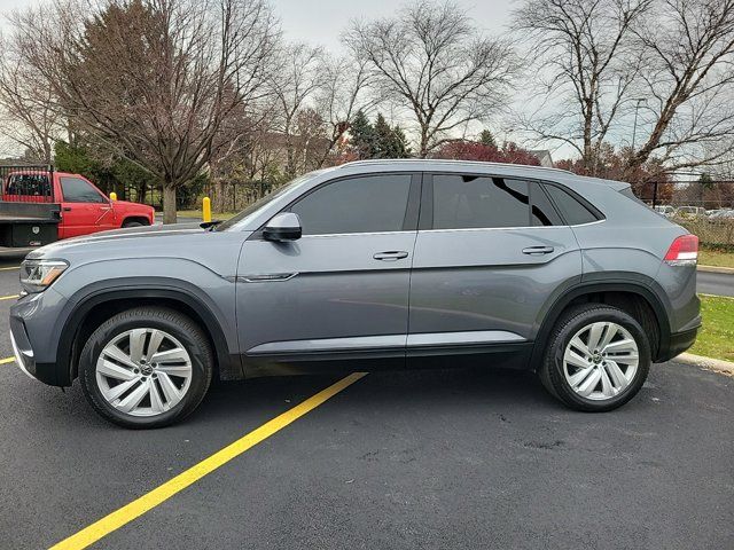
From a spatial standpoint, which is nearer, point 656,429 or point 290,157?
point 656,429

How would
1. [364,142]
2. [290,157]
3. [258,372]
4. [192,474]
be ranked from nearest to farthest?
[192,474], [258,372], [290,157], [364,142]

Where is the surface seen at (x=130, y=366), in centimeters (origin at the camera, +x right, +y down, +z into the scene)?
(-148, 57, 335)

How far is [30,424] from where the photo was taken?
3.45 m

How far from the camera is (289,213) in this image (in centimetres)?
333

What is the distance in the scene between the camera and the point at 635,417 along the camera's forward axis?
3.74 m

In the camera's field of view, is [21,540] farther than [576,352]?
No

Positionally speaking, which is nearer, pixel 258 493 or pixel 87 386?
pixel 258 493

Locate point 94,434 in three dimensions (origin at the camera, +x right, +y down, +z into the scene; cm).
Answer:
(-169, 99, 334)

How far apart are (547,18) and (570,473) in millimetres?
14578

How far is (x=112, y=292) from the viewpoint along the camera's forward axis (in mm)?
3279

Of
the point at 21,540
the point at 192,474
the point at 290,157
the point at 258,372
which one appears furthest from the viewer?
the point at 290,157

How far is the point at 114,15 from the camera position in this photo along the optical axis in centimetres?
1294

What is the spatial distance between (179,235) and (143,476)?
4.88ft

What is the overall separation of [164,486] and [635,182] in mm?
14463

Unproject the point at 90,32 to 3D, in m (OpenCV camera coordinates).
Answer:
(-6.88, -6.03, 13.34)

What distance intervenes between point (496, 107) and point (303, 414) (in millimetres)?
29761

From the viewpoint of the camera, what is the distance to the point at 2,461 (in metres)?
2.99

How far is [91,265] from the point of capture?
3283 millimetres

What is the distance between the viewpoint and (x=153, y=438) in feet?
10.8

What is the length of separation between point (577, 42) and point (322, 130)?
22.0m

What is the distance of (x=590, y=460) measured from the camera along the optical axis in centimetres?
312

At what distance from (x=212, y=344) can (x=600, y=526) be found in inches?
95.7
